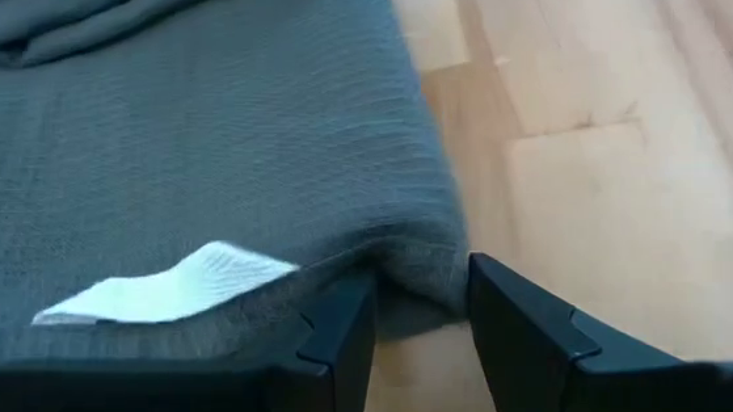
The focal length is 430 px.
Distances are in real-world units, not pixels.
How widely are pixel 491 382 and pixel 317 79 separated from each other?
0.096m

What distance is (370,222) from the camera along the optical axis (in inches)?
4.00

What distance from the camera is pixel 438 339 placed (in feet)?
0.342

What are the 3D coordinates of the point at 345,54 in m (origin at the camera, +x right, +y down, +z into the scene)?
(-0.006, -0.047, 0.132)

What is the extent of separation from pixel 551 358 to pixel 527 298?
0.016m

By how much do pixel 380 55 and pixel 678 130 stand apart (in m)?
0.087

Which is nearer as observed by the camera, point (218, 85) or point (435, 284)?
point (435, 284)

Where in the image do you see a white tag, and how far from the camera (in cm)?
(171, 282), 11.2 cm

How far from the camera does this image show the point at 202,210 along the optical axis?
120 mm

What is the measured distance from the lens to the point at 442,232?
100 millimetres

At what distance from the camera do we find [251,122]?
130mm

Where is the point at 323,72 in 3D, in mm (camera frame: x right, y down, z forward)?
(-13, -41, 131)

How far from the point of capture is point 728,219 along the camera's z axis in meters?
0.101

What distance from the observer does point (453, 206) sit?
0.102m

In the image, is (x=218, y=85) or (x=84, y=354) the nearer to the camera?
(x=84, y=354)

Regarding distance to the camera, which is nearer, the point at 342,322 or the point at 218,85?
the point at 342,322

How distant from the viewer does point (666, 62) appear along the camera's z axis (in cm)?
12.5

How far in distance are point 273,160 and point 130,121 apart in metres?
0.057
